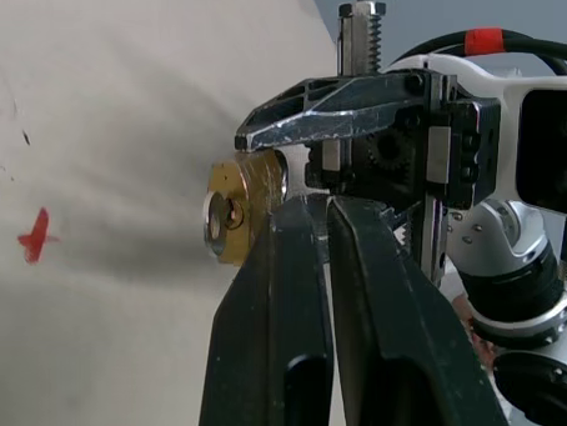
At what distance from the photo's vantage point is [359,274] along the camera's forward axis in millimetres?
72

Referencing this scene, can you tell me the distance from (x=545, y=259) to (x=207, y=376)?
28.7 cm

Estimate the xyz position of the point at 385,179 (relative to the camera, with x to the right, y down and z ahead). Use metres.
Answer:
(0.037, -0.013, 0.182)

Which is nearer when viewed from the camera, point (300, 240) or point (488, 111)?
point (300, 240)

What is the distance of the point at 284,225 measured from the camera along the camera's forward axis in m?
0.083

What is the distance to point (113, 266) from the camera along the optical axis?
0.515 feet

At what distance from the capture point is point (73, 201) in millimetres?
151

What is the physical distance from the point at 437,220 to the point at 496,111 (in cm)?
4.4

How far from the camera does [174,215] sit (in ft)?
0.644

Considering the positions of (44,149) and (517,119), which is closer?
(44,149)

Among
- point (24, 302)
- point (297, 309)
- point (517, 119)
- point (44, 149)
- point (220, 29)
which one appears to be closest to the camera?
point (297, 309)

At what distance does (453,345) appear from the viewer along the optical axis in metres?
0.064

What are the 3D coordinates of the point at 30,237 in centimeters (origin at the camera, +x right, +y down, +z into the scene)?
(-6.9, 0.7, 13.3)

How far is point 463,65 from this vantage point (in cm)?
18.7

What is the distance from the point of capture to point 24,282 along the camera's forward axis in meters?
0.126

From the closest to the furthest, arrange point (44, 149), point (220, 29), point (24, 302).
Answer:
point (24, 302) < point (44, 149) < point (220, 29)

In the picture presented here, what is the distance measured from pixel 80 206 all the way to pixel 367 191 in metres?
0.100

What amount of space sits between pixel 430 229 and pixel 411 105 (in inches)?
1.82

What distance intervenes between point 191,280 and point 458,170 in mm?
106

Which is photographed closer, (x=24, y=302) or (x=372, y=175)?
(x=24, y=302)

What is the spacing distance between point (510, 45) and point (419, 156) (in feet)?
0.199

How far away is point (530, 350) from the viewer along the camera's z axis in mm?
331

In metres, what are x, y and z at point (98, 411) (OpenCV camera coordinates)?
(-0.050, 0.053, 0.133)
